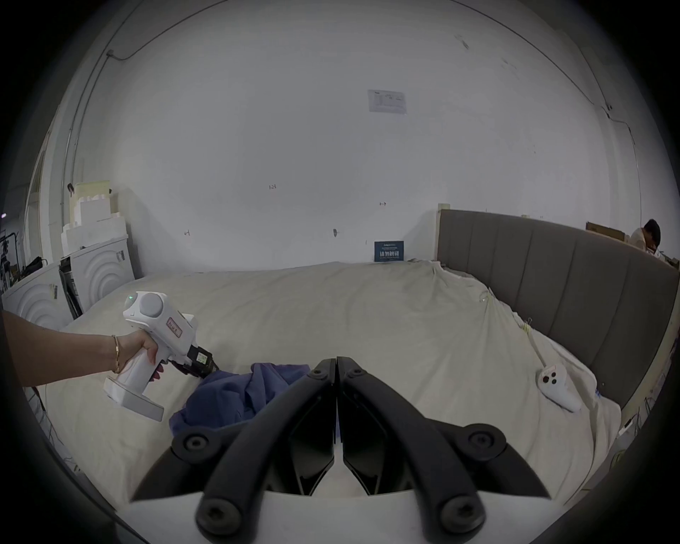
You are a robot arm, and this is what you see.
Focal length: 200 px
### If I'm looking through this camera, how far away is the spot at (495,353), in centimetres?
34.4

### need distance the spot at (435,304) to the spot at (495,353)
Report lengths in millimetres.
258

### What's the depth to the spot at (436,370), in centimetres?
34.4

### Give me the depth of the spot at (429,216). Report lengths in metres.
1.094

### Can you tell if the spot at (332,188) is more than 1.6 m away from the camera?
nope

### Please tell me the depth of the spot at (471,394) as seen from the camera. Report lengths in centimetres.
27.2

